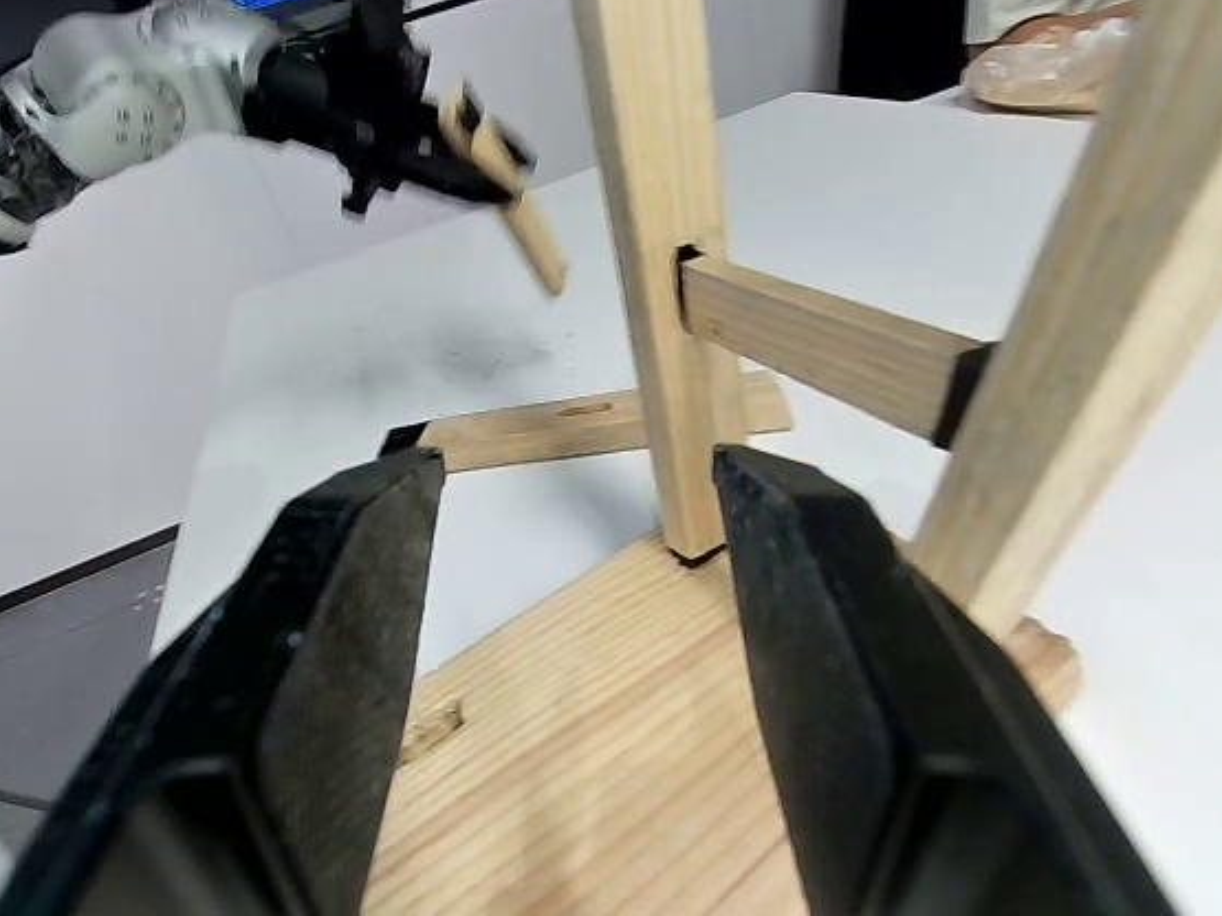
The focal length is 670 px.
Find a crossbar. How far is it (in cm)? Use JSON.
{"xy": [826, 346], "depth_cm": 16.9}
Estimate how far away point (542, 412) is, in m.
0.397
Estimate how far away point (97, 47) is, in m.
0.318
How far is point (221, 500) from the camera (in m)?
0.422
